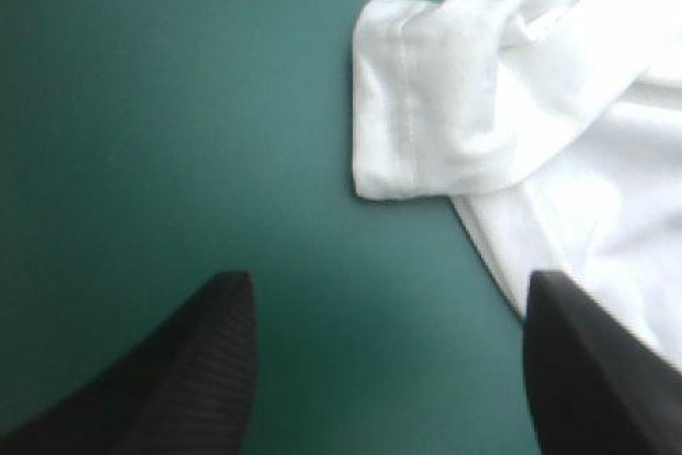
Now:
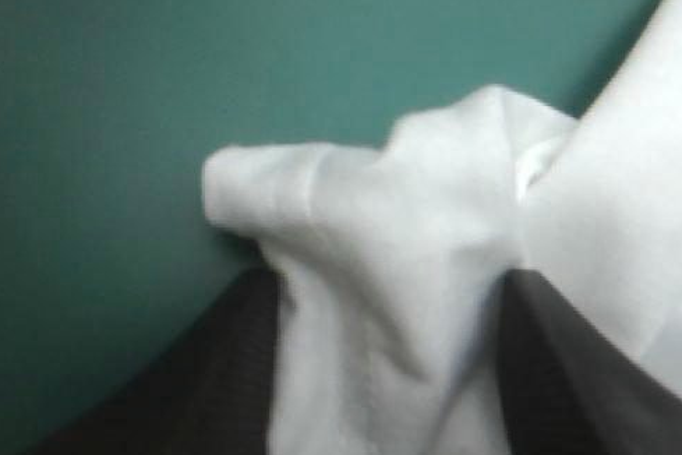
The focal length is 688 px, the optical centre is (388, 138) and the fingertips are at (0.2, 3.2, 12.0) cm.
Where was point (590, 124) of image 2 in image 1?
[580, 2]
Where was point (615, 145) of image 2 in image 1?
[583, 17]
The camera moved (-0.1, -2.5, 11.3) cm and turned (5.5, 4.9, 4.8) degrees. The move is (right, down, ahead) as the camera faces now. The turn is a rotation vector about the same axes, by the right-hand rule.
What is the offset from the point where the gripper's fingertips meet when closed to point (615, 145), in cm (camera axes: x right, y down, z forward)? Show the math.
In image 1: (583, 17)
Lens distortion: small
Corrected for the turn = (583, 17) rotated by (-5.5, -4.9, -4.8) degrees = (511, 73)
Shift in x = 511 - 615 = -104 px
Pixels from centre = 511 - 388 = 123 px
Depth = (focal length × move right - pixels from centre × move ahead) / shift = (688 × (-0.1) - 123 × 11.3) / (-104) = (-68.8 - 1389.9) / (-104) = -1458.7 / (-104) = 14.0 cm
Right of the camera = (x - centre x) × depth / focal length = (615 - 388) × 14.0 / 688 = 4.6 cm
Down from the camera = (y - centre y) × depth / focal length = (145 - 138) × 14.0 / 688 = 0.1 cm
From the fingertips = (right, down, depth) - fingertips = (4.6, 0.1, 14.0) - (0.2, 3.2, 12.0) = (4.4, -3.1, 2.0) cm
Between the fingers? no
